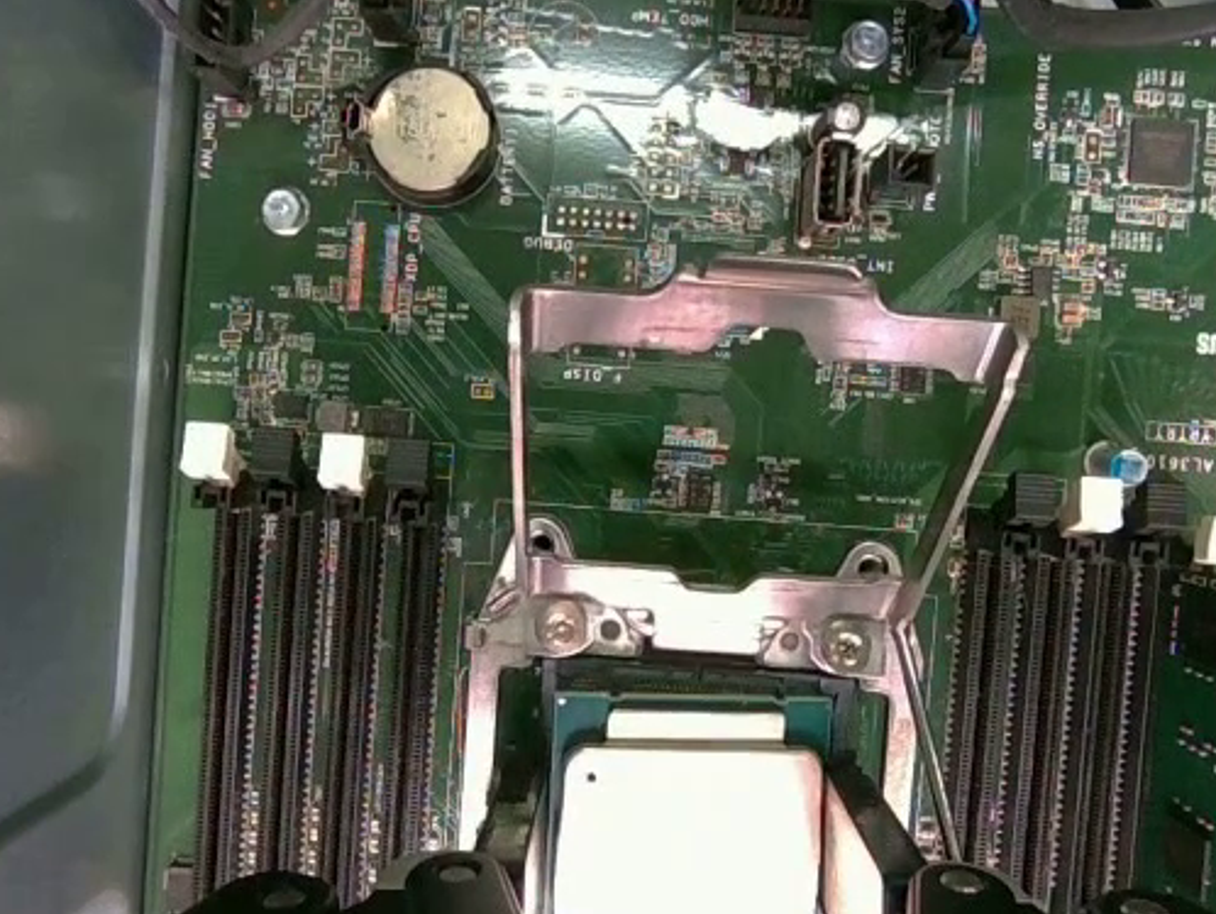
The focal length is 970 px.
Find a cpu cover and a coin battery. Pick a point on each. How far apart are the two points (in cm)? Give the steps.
Cpu cover: at (760, 309), depth ≈ 11.1 cm
Coin battery: at (430, 128), depth ≈ 15.5 cm
Difference across the image ≈ 5.9 cm
Depth difference = 15.5 - 11.1 = 4.4 cm
Total distance = sqrt(difference across the image^2 + depth difference^2) = sqrt(5.9^2 + 4.4^2) = 7.4 cm
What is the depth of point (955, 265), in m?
0.162
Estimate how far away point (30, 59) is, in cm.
11.8
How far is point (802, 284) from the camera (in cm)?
10.8
